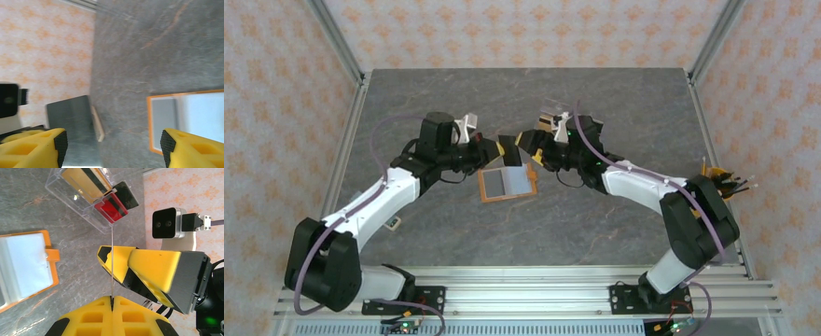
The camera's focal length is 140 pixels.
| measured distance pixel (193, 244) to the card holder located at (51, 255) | 222 mm |
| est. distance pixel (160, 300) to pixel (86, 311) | 93 mm |
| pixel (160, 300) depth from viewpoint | 137 mm |
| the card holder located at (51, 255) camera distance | 243 mm |
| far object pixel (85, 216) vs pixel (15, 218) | pixel (85, 216) |
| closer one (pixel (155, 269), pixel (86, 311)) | pixel (86, 311) |
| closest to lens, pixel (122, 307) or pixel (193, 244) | pixel (122, 307) |
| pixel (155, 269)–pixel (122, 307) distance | 51 mm |
